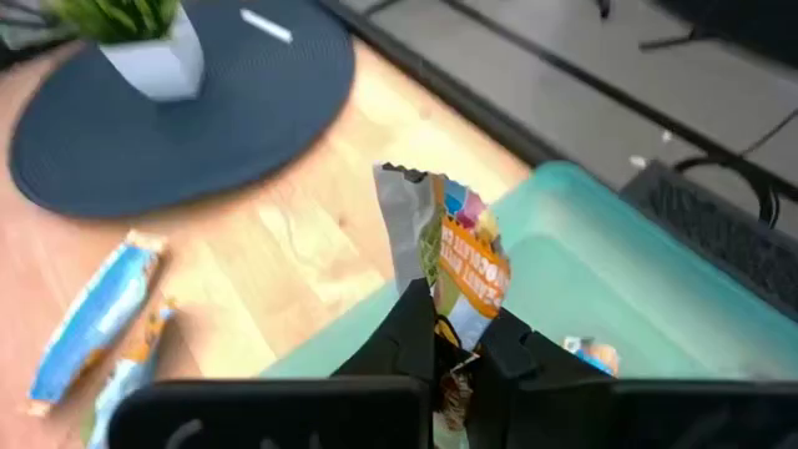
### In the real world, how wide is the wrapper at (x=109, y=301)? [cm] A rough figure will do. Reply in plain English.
From the image, the width of the wrapper at (x=109, y=301) is estimated at 4 centimeters.

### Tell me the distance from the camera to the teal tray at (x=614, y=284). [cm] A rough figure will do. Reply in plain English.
The teal tray at (x=614, y=284) sits 28 centimeters from the camera.

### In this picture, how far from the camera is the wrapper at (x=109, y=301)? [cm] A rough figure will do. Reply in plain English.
The scene depth at the wrapper at (x=109, y=301) is 30 centimeters.

